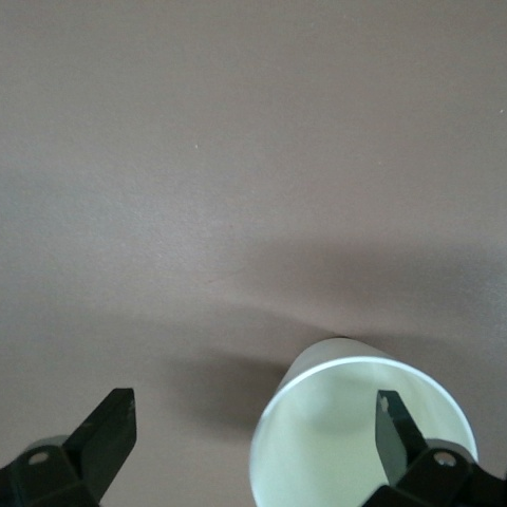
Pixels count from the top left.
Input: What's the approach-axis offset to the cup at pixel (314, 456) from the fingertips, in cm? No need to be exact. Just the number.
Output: 3
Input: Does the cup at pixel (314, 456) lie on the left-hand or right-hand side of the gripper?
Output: right
